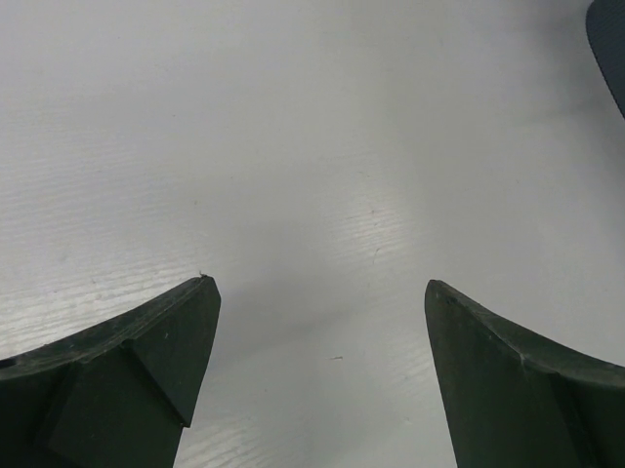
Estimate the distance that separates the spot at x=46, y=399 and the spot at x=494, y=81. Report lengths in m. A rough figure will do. 0.39m
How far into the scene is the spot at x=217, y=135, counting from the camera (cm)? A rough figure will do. 26cm
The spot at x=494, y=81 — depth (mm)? 357mm
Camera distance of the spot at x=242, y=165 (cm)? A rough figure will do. 26cm
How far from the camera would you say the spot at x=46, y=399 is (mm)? 64mm
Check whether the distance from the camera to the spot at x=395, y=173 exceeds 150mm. yep
